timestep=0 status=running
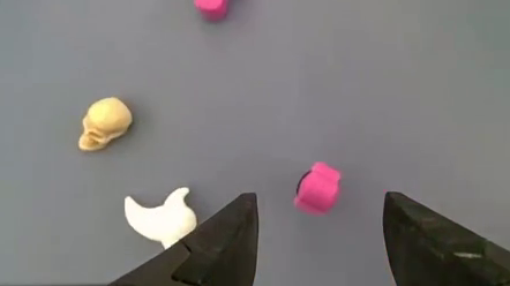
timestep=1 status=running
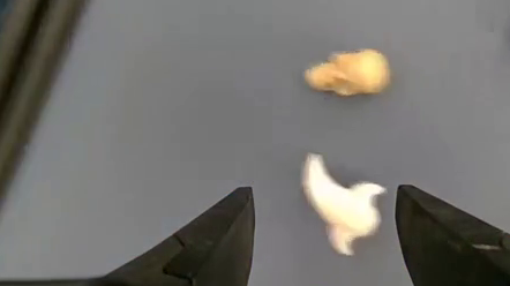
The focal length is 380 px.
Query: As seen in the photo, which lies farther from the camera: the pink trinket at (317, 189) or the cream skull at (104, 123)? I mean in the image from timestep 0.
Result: the cream skull
